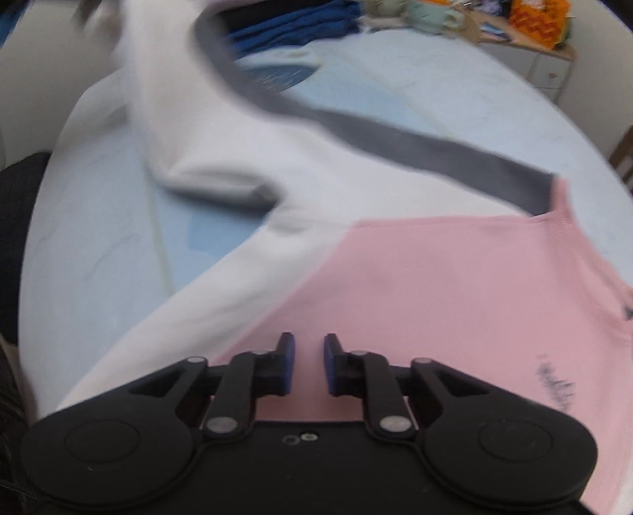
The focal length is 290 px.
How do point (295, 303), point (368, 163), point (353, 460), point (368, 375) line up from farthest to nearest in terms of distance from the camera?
point (368, 163)
point (295, 303)
point (368, 375)
point (353, 460)

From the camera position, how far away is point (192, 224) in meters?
0.198

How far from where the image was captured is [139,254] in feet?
0.626

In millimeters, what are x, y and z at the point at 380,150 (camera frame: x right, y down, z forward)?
(59, -98, 222)

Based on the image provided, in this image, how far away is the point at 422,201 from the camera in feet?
0.651

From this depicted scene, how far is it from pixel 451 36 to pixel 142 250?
0.593m

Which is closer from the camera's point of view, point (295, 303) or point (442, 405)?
point (442, 405)

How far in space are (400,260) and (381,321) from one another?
0.134ft

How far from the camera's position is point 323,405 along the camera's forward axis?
0.422 feet

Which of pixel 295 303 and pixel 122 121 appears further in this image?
pixel 122 121

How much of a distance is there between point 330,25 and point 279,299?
0.417 meters

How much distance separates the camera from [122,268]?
0.187 m

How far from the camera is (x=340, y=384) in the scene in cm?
9.5

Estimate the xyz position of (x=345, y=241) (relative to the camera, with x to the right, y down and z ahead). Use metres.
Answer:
(0.023, -0.018, 0.178)

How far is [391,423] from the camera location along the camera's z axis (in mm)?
57

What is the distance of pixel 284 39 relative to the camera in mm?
324

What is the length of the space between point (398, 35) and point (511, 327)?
46.6cm

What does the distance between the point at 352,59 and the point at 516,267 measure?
311 millimetres

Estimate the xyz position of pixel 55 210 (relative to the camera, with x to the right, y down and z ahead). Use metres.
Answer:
(-0.268, -0.066, 0.225)

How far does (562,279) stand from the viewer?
6.45 inches

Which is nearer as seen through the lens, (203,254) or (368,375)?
(368,375)

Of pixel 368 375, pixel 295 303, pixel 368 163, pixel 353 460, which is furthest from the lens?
pixel 368 163

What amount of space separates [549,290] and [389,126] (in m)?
0.191
